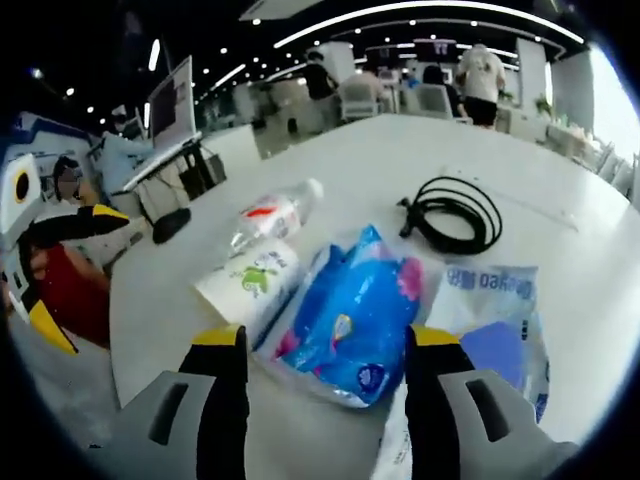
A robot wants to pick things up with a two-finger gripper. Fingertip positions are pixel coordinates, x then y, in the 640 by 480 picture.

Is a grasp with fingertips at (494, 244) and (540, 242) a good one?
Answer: No

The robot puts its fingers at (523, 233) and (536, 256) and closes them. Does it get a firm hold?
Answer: No

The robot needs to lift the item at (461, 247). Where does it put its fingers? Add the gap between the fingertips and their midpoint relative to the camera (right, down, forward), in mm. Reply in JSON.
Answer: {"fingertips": [[454, 236], [510, 235]], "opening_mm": 80, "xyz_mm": [177, -1, 185]}

